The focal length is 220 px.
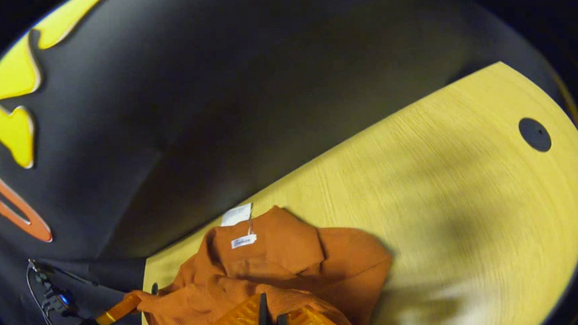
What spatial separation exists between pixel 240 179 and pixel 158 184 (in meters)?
0.12

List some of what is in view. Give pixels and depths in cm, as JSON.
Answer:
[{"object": "garment", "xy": [303, 263], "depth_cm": 21.0}]

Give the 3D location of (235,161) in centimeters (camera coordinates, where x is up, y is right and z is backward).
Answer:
(0.2, -6.8, -26.8)

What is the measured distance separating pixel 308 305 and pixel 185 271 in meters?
0.36

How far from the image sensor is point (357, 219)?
0.734 ft

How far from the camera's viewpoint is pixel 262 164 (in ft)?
0.95

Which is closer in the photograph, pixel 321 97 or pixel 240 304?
pixel 240 304

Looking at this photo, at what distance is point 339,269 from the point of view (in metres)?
0.19

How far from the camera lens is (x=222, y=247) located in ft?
1.03

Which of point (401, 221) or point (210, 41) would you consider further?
point (401, 221)

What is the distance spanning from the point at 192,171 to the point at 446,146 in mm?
314

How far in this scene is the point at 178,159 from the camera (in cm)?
23.0

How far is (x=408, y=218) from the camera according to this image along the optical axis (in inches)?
7.36

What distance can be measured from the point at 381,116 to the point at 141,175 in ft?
1.07

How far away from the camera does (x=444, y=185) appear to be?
0.591ft

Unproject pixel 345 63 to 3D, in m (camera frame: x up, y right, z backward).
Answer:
(0.113, 0.056, -0.185)

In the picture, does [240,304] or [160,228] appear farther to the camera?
[160,228]

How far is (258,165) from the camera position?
28.8cm
